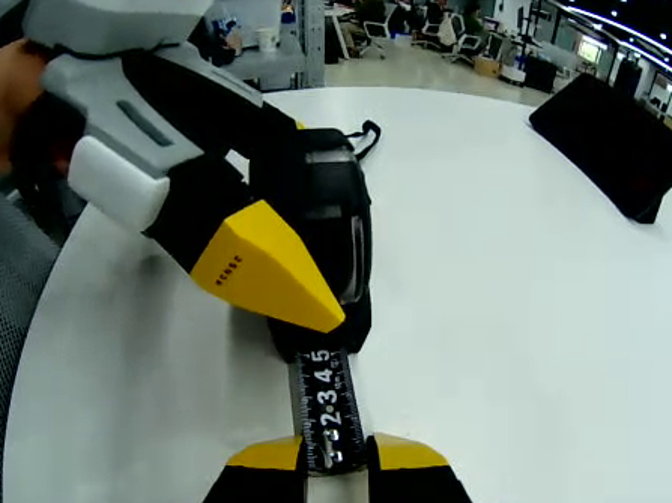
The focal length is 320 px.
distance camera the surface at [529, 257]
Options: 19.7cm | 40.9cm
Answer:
19.7cm
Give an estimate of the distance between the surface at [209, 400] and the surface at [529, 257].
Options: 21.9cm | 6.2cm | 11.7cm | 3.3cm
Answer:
21.9cm
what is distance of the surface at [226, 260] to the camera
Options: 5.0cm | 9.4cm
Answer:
9.4cm
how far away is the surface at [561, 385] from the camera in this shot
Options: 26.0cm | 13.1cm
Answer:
13.1cm
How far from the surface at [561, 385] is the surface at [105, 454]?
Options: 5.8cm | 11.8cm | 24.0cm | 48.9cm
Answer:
24.0cm
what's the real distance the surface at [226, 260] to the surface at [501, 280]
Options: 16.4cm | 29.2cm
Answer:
16.4cm
